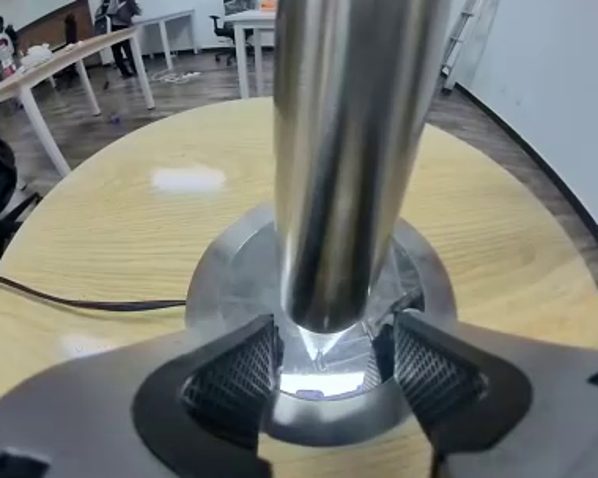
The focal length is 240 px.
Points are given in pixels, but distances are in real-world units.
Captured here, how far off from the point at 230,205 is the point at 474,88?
11.146 feet

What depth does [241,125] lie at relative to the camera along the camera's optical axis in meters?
0.29

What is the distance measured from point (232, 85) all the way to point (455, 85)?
2.91 metres

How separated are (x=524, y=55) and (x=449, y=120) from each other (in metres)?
1.11

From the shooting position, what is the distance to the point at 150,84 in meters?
2.31

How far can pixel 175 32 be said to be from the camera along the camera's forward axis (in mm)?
2778

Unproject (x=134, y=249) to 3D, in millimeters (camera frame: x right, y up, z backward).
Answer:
(-139, -12, -187)

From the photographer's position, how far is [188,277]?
172mm

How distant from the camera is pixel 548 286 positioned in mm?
141

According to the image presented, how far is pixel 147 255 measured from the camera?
18.4 cm

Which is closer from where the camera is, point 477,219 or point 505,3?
point 477,219

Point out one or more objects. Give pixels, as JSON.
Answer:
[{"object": "shiny post", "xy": [354, 58]}]

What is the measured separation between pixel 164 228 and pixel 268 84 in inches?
101.58

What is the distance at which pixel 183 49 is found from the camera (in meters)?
3.02

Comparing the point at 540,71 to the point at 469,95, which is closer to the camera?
the point at 540,71

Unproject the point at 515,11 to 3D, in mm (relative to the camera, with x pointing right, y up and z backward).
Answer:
(2148, 2249, -1108)

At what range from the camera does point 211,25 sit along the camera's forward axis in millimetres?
2739

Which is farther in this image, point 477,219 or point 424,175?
point 424,175
